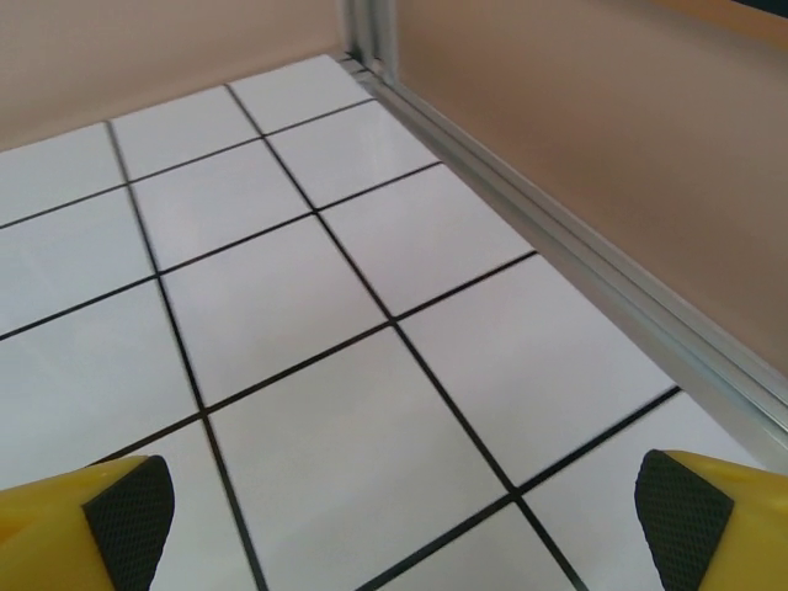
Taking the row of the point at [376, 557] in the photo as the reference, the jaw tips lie above it.
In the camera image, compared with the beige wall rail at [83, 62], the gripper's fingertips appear lower.
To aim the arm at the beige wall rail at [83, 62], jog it 0.25 meters left and 0.07 meters up.
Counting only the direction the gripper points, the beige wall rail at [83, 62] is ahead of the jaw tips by 0.36 meters.
